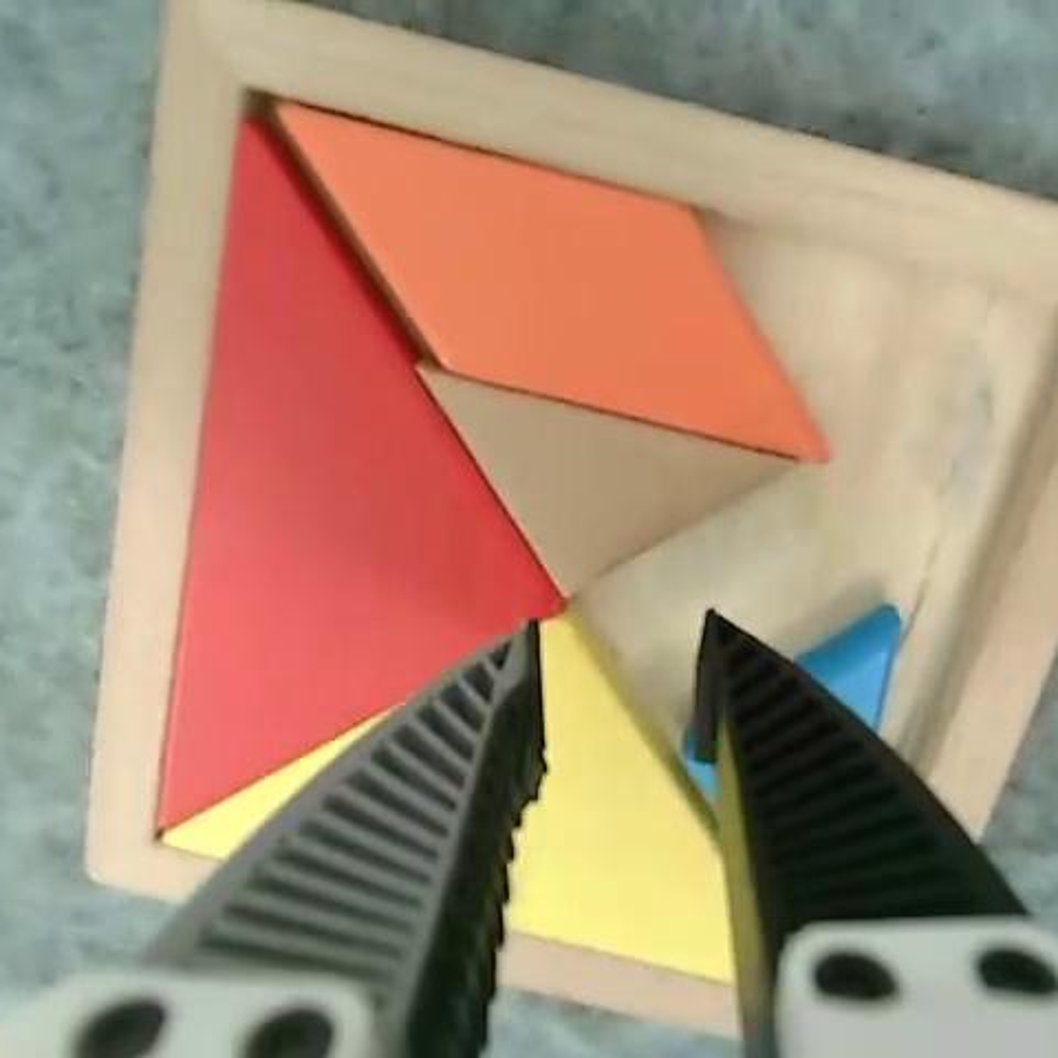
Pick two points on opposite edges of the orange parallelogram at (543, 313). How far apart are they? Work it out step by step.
Physical size ≈ 2.5 cm
Edges: (524, 390), (578, 177)
Apparent size = sqrt((578 - 524)^2 + (390 - 177)^2) = 220 px
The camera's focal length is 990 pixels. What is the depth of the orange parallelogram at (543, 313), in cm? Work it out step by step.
Depth = focal length * physical size / apparent size = 990 * 2.5 / 220 = 11.2 cm
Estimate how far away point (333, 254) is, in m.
0.118
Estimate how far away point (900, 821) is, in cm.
9.2
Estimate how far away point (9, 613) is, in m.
0.145
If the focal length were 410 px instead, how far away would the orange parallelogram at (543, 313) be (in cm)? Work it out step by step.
Depth = focal length * physical size / apparent size = 410 * 2.5 / 220 = 4.7 cm
